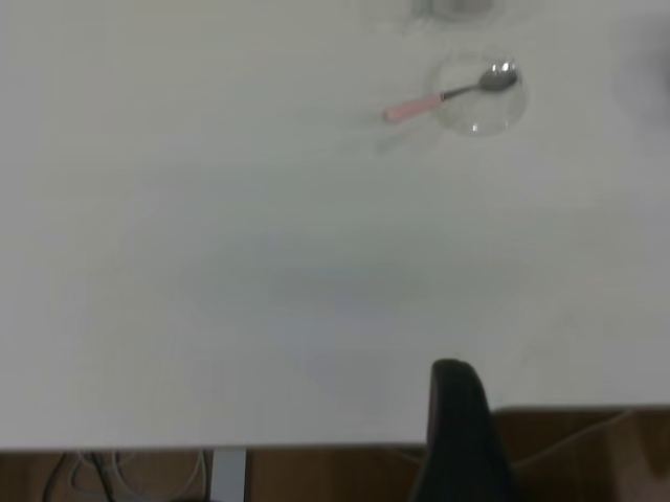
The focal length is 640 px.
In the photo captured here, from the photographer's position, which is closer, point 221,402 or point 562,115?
point 221,402

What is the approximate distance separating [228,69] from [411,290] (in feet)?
0.872

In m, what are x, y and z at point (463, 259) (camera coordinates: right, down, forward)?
(0.095, 0.001, 0.502)

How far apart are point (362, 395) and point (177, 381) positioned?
133 millimetres

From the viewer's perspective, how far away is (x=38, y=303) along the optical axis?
1.600 ft

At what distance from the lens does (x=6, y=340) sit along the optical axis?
47.6 centimetres

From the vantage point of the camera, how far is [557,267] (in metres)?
0.499

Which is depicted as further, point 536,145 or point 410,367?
point 536,145

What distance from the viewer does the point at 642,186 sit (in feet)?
1.731

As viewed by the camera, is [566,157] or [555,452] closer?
[566,157]

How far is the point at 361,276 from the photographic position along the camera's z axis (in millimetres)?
496

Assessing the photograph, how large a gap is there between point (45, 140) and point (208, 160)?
14.1 cm

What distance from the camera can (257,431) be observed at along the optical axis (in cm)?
44.8

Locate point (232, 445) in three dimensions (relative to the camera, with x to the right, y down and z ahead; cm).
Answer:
(-7.6, 13.0, 44.7)

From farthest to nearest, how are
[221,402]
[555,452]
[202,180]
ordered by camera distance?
[555,452], [202,180], [221,402]

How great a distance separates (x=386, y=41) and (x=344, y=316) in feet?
0.892

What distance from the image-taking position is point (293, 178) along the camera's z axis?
53.4cm

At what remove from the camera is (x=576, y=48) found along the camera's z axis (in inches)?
23.11

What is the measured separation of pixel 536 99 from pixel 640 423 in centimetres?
85.1

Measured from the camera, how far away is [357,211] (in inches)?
20.50

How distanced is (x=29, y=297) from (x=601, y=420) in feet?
3.393

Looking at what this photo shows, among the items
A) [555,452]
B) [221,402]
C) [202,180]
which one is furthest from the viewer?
[555,452]

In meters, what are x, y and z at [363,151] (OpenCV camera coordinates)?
(0.018, -0.092, 0.545)
